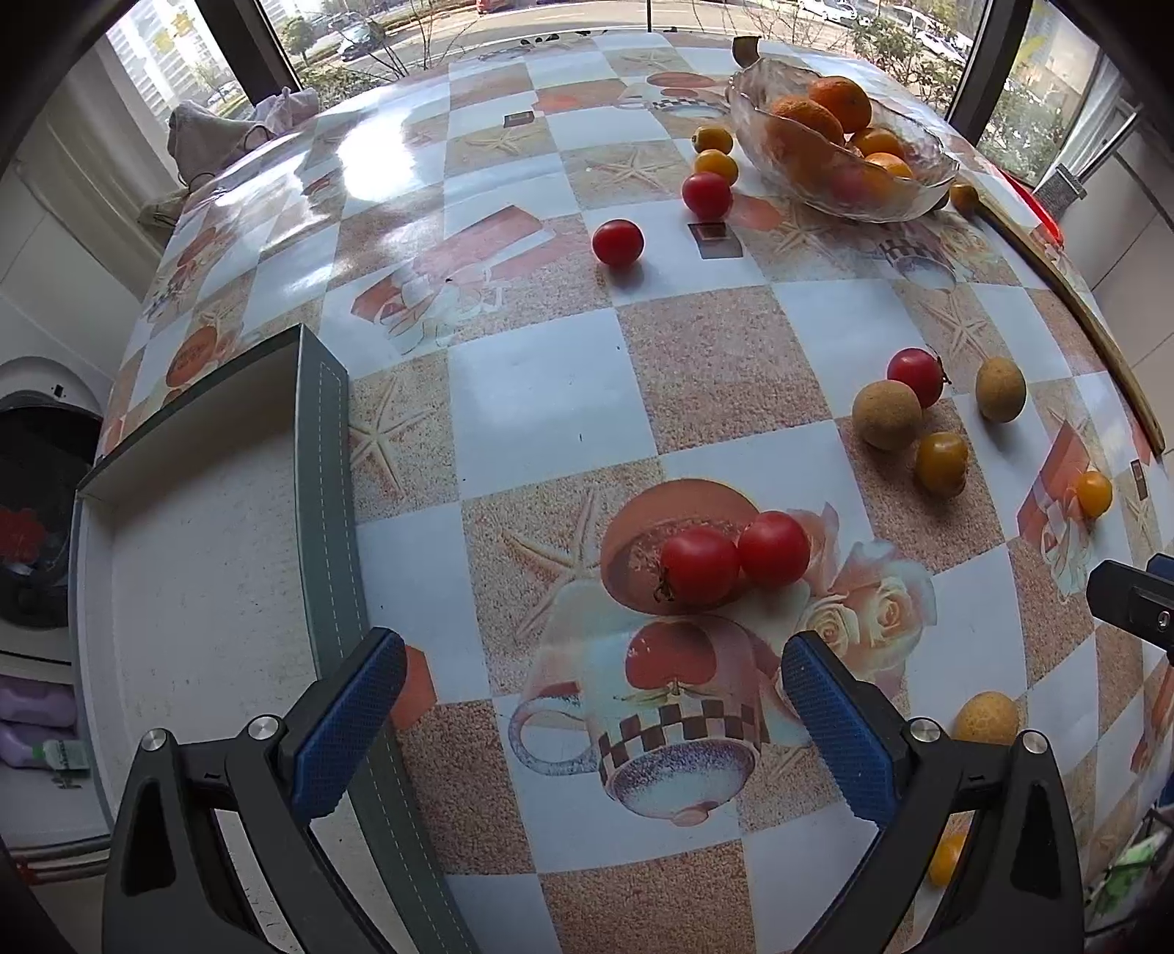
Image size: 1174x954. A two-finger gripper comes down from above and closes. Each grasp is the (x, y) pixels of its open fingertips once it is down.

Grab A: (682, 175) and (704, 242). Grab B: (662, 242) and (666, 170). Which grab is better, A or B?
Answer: A

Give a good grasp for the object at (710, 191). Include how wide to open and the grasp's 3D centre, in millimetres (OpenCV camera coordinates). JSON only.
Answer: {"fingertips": [[663, 181], [751, 237]], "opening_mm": 56, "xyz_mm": [52, -135, 170]}

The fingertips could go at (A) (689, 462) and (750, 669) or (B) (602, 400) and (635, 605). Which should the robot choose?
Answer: A

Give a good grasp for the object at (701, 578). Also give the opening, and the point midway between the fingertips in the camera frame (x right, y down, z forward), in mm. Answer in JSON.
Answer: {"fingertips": [[715, 489], [744, 632]], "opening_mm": 44, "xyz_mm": [41, 17, 128]}

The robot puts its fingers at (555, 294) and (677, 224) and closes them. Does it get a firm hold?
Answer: Yes

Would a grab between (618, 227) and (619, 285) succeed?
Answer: Yes

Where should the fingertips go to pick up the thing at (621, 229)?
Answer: [[578, 253], [659, 255]]

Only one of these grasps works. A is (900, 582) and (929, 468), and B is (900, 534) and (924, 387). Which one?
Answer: B

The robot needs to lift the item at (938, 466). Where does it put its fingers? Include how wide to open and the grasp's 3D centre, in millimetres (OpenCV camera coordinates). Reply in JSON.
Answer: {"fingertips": [[809, 387], [980, 495]], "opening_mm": 82, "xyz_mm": [111, -21, 132]}

